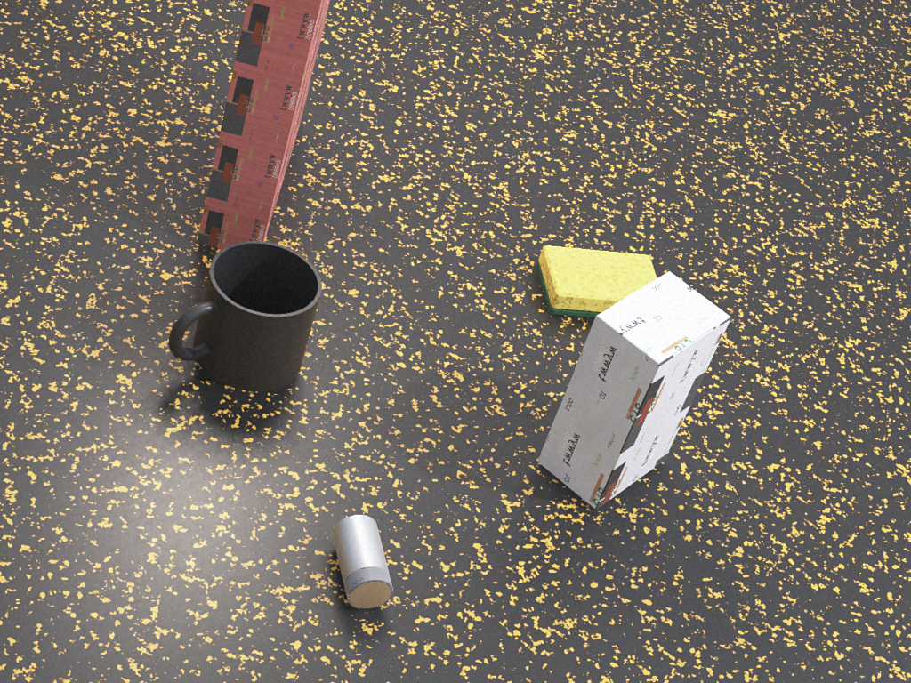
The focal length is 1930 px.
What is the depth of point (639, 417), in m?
1.439
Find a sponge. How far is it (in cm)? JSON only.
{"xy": [590, 278], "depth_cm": 167.5}
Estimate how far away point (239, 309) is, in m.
1.451
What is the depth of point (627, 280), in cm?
168.7
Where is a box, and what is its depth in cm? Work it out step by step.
Position in the image: (632, 388)
Edge pixels: (580, 496), (680, 280)
Size in pixels = √((680 - 580)² + (496 - 280)²) = 238 px
Real size ≈ 18.6 cm
Distance = focal length × real size / size in pixels = 1930 × 18.6 / 238 = 150.8 cm
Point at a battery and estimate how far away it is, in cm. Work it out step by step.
Position in the image: (362, 562)
Edge pixels: (350, 516), (373, 607)
Size in pixels = √((373 - 350)² + (607 - 516)²) = 94 px
Real size ≈ 6.8 cm
Distance = focal length × real size / size in pixels = 1930 × 6.8 / 94 = 139.6 cm
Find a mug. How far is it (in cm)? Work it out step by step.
Position in the image: (247, 334)
Edge pixels: (218, 380), (292, 250)
Size in pixels = √((292 - 218)² + (380 - 250)²) = 150 px
Real size ≈ 11.8 cm
Distance = focal length × real size / size in pixels = 1930 × 11.8 / 150 = 151.8 cm
